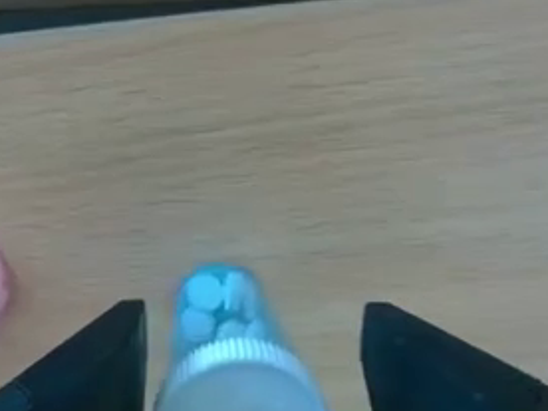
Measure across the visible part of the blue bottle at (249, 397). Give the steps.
Actual size: about 2.3 cm
Edge pixels: (162, 383), (326, 410)
Size in the image = sqrt((326 - 162)^2 + (410 - 383)^2) = 166 px
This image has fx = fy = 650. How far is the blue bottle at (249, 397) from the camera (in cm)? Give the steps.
Depth = focal length * actual size / size in the image = 650 * 2.3 / 166 = 9.0 cm
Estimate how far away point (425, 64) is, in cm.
14.3
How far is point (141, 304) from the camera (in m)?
0.103
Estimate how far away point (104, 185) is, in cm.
14.6
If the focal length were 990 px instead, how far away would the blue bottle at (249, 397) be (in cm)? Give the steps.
Depth = focal length * actual size / size in the image = 990 * 2.3 / 166 = 13.7 cm
